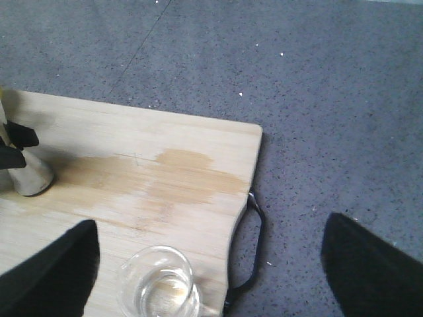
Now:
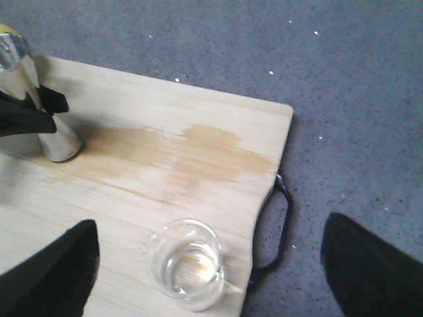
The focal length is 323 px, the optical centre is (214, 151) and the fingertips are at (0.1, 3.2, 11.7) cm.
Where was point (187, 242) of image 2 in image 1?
[160, 268]
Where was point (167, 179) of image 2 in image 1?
[141, 206]
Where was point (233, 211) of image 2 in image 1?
[207, 233]
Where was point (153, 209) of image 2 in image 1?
[127, 236]
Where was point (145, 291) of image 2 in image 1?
out of view
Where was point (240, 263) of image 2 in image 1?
[216, 285]
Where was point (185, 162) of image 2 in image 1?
[158, 187]
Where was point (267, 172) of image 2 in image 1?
[240, 191]
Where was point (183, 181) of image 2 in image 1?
[157, 207]
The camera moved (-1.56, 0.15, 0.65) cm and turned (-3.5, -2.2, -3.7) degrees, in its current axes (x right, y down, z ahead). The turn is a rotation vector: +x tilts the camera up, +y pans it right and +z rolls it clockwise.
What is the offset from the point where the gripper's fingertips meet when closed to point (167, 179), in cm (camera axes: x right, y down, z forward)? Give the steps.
Same point in image 1: (141, 206)
Lens distortion: small
Without the rotation = (141, 206) rotated by (3.5, 2.2, 3.7) degrees = (152, 181)
Disparity in x = 152 - 167 = -15 px
Pixels from centre = 152 - 214 = -62 px
Depth = (focal length × move right - pixels from centre × move ahead) / disparity = (323 × (-1.56) - (-62) × 0.65) / (-15) = (-503.88 - (-40.3)) / (-15) = -463.58 / (-15) = 30.9 cm
Right of the camera = (x - centre x) × depth / focal length = (167 - 214) × 30.9 / 323 = -4.5 cm
Down from the camera = (y - centre y) × depth / focal length = (179 - 151) × 30.9 / 323 = 2.7 cm
Offset = (right, down, depth) - fingertips = (-4.5, 2.7, 30.9) - (0.1, 3.2, 11.7) = (-4.6, -0.5, 19.2) cm
If I closed now, would that point be between the fingertips? no
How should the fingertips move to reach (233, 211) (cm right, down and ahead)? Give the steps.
Same point in image 1: (207, 233)
Lens distortion: small
Without the rotation = (207, 233) rotated by (3.5, 2.2, 3.7) degrees = (215, 212)
Disparity in x = 215 - 233 = -18 px
Pixels from centre = 215 - 214 = 1 px
Depth = (focal length × move right - pixels from centre × move ahead) / disparity = (323 × (-1.56) - 1 × 0.65) / (-18) = (-503.88 - 0.65) / (-18) = -504.53 / (-18) = 28.0 cm
Right of the camera = (x - centre x) × depth / focal length = (233 - 214) × 28.0 / 323 = 1.6 cm
Down from the camera = (y - centre y) × depth / focal length = (211 - 151) × 28.0 / 323 = 5.2 cm
Offset = (right, down, depth) - fingertips = (1.6, 5.2, 28.0) - (0.1, 3.2, 11.7) = (1.5, 2.0, 16.3) cm
If I closed now, would that point be between the fingertips? no
